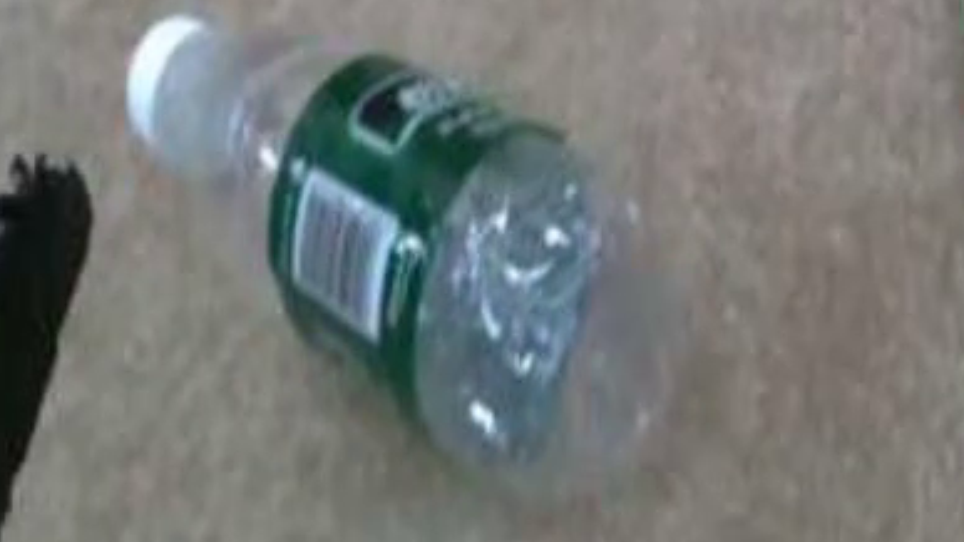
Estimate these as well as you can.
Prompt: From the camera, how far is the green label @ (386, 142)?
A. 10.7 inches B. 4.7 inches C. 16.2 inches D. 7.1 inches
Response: A. 10.7 inches

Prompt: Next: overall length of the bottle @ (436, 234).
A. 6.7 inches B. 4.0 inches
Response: A. 6.7 inches

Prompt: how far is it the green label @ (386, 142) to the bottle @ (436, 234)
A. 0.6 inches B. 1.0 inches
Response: B. 1.0 inches

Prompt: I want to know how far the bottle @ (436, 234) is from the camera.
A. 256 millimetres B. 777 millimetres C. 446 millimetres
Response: A. 256 millimetres

